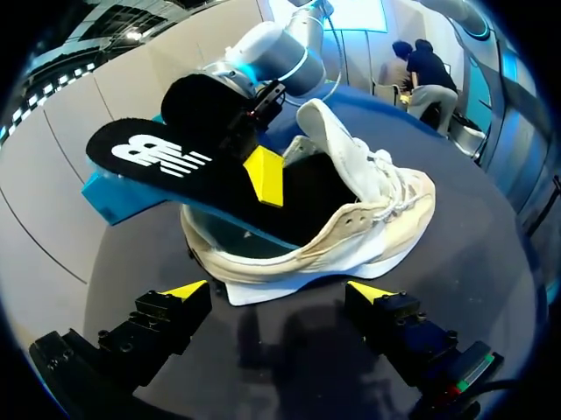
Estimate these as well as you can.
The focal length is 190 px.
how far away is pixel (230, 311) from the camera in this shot approximately 18.4 centimetres
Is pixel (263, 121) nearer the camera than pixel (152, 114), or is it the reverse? pixel (263, 121)
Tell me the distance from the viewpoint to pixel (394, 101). approximately 133.7 centimetres
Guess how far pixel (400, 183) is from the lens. approximately 14.9 centimetres
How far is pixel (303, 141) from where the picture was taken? approximately 15.0 centimetres
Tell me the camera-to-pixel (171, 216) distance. approximately 31.3 centimetres
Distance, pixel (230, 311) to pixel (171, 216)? approximately 22.5 centimetres
